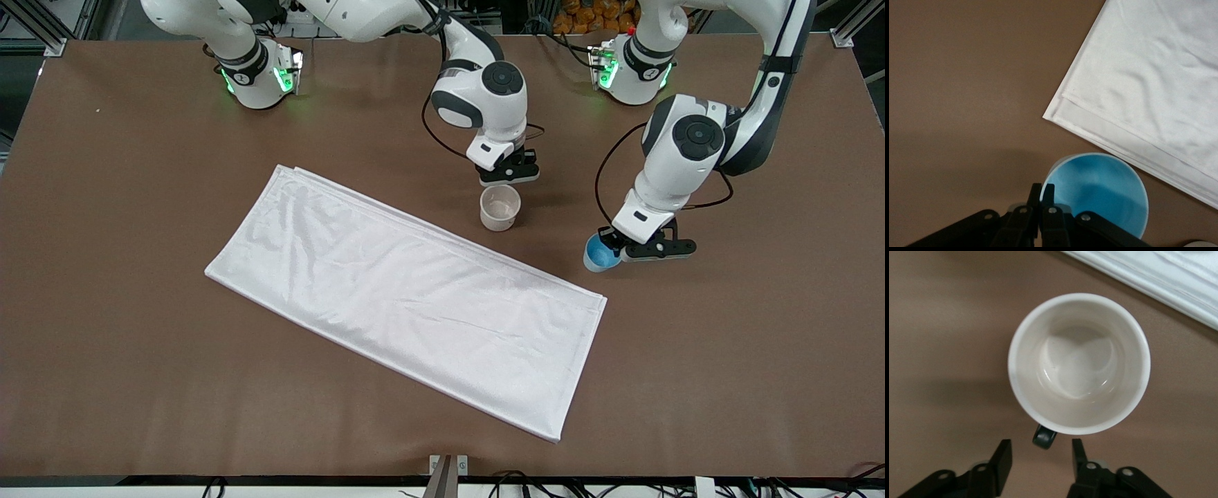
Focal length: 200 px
Check the wrist cam and decide if the hand goes up or down to aim at the mug seen at (1079, 361). -> Up.
What distance along the pointing axis separates the jaws from the mug seen at (1079, 361) (inches)? -> 1.6 inches.
How far to the side of the end effector does the mug seen at (1079, 361) lie (inches)? -> 1.4 inches right.
